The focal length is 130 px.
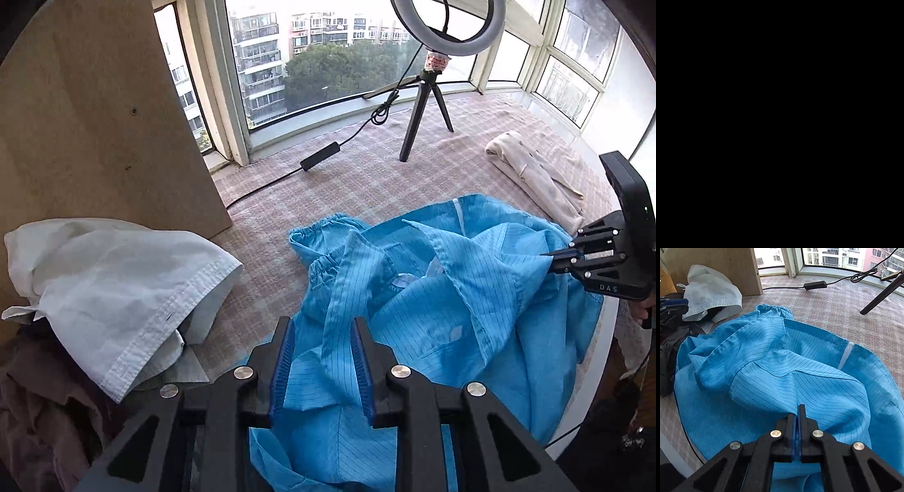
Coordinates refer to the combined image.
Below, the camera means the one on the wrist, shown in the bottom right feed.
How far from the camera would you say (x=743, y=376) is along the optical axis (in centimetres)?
12.6

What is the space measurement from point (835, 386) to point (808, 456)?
99mm

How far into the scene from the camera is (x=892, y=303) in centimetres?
25.4

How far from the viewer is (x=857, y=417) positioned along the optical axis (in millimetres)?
113

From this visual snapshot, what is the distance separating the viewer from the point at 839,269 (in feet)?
1.075

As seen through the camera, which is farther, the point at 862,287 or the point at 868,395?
the point at 862,287

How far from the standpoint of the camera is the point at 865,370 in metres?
0.184

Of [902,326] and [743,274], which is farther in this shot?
[743,274]

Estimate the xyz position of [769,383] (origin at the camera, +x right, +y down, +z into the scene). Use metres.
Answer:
(-0.012, 0.013, 0.128)

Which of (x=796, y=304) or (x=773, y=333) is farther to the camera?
(x=796, y=304)

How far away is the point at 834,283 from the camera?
0.327 metres

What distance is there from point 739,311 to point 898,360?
0.438 meters

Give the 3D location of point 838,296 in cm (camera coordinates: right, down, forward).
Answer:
(14.9, -20.5, 30.2)

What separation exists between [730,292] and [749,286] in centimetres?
7.1

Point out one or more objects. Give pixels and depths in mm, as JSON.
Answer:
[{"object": "blue garment", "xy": [796, 379], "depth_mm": 148}]

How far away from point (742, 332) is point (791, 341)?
0.367 feet

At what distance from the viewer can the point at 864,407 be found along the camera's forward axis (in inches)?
5.01

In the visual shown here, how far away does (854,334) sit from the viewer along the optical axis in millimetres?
246
